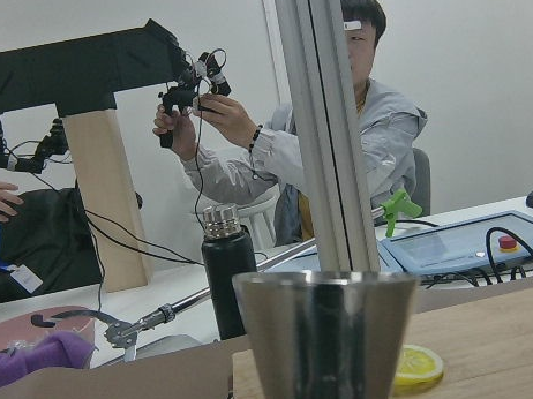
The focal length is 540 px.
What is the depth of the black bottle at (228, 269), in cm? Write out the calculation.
Real span ≈ 6.7 cm
Edges: (206, 275), (255, 264)
Span in pixels = √((255 - 206)² + (275 - 264)²) = 50 px
Distance = focal length × real span / span in pixels = 540 × 6.7 / 50 = 72.4 cm
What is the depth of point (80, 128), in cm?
112.9
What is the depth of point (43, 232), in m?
1.419
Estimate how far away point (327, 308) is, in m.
0.116
